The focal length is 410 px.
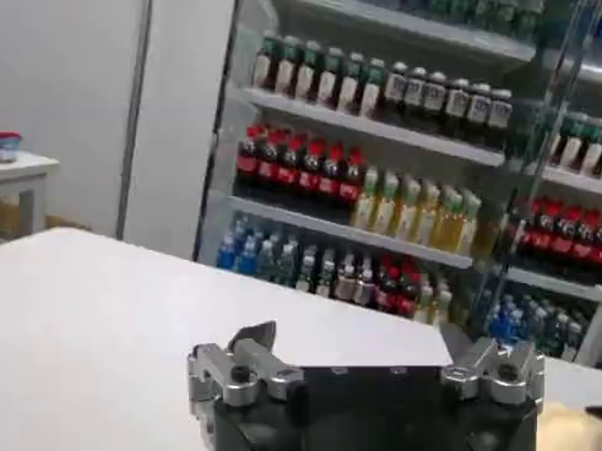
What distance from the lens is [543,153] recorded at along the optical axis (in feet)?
3.811

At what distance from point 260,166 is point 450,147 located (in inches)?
25.02

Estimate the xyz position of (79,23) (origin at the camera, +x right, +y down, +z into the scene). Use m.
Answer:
(-1.050, -0.961, 2.031)

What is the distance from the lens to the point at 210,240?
1424 millimetres

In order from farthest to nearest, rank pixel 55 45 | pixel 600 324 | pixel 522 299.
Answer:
pixel 55 45
pixel 522 299
pixel 600 324

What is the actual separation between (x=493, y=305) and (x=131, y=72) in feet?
6.308

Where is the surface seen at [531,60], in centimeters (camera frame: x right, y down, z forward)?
(75.7, -54.2, 126.4)

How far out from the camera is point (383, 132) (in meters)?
1.301

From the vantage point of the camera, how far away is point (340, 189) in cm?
138.4

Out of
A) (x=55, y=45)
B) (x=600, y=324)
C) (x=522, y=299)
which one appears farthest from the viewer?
(x=55, y=45)

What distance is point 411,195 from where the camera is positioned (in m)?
1.367

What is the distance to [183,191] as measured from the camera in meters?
2.148

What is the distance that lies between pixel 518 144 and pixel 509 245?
32.5cm

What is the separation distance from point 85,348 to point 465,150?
120.8 centimetres

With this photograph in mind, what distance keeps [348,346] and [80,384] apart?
303 millimetres

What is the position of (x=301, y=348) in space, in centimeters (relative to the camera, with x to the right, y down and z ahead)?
(0.1, 15.3, 50.2)

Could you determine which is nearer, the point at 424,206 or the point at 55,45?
the point at 424,206

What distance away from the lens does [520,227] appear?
1218 mm

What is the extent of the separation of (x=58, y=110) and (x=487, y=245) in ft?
6.954

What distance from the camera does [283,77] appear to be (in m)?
1.369

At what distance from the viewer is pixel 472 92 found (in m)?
1.313

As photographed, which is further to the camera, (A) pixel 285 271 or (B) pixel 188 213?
(B) pixel 188 213

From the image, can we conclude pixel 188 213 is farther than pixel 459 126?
Yes
